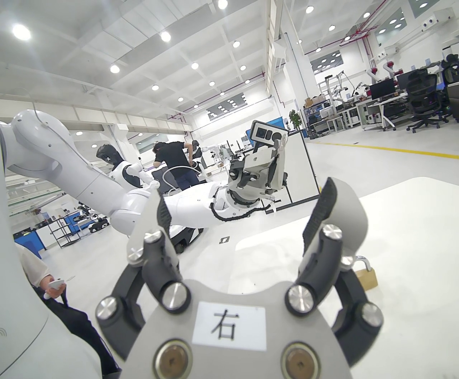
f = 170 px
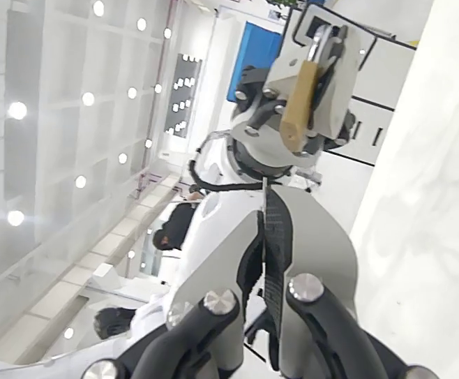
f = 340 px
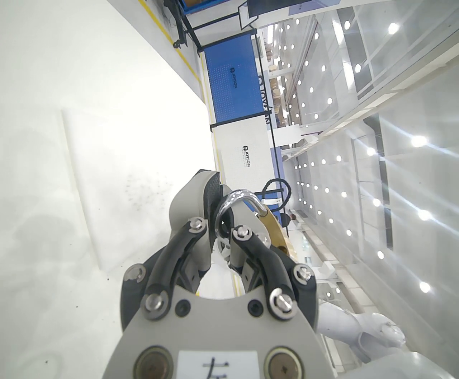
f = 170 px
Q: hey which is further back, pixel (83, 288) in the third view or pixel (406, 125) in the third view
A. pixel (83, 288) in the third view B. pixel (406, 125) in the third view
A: B. pixel (406, 125) in the third view
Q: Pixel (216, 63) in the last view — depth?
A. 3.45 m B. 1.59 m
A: A. 3.45 m
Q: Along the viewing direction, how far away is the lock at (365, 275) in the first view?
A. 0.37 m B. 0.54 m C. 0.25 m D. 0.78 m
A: C. 0.25 m
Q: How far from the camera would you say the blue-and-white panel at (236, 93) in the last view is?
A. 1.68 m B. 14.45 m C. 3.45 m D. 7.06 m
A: C. 3.45 m
